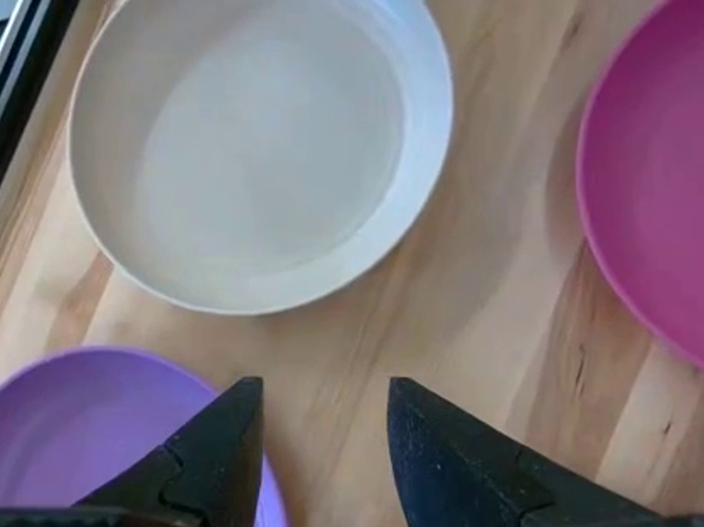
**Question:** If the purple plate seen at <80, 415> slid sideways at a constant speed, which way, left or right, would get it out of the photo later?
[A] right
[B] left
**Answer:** A

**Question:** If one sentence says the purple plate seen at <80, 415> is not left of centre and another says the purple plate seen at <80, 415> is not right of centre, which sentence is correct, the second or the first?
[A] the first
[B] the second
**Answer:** B

